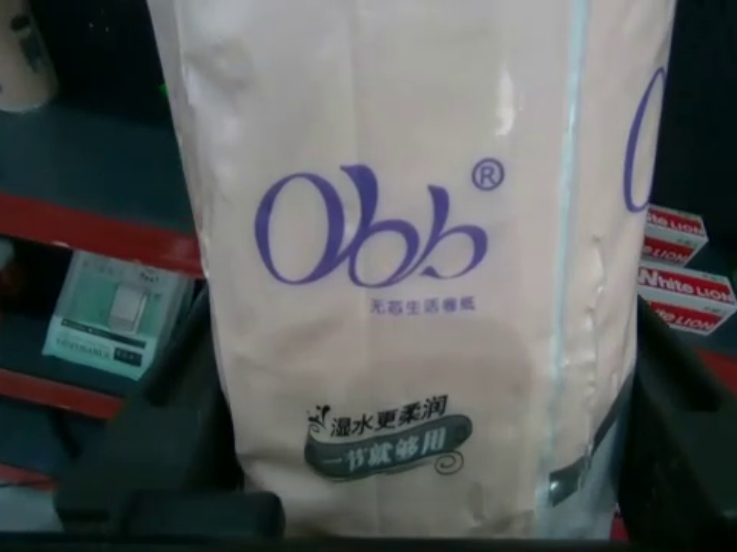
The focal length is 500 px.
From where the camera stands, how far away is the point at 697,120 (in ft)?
1.937

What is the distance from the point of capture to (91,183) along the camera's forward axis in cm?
48.8

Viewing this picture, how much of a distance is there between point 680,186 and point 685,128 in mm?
77

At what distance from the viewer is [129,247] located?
468mm

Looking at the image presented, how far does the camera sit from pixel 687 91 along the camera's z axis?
575 millimetres

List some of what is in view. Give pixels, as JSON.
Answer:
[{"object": "tissue pack", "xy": [406, 261]}]

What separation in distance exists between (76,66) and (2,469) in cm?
89.5

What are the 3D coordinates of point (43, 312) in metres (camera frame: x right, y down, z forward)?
(-0.541, 0.060, 0.839)

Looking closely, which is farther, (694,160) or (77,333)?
(77,333)

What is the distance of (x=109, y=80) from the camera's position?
1.924 feet

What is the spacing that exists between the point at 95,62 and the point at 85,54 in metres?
0.014

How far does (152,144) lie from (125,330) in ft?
1.194

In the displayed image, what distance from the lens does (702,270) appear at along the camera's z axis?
49.7cm

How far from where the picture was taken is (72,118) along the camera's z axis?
550 mm

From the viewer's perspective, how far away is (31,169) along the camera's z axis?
49.2cm

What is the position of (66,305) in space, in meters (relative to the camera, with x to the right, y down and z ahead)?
(-0.471, 0.047, 0.786)

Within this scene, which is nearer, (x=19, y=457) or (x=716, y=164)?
(x=716, y=164)

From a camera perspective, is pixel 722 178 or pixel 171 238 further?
pixel 722 178
